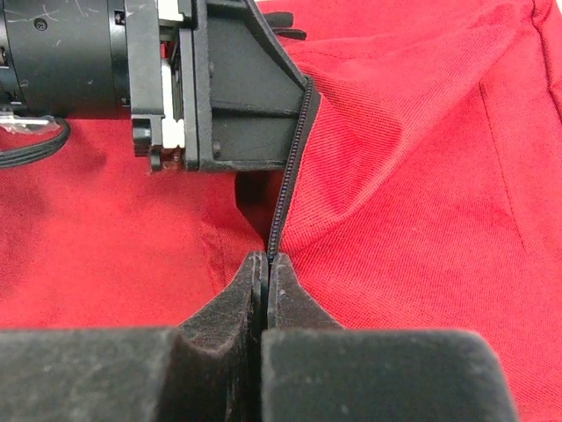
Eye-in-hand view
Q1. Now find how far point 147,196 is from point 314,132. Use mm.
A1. 133mm.

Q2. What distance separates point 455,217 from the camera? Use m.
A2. 0.23m.

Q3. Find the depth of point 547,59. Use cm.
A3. 26cm.

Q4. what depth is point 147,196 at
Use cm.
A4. 26cm.

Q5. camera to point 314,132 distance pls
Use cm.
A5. 18cm.

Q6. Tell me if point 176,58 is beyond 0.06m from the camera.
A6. Yes.

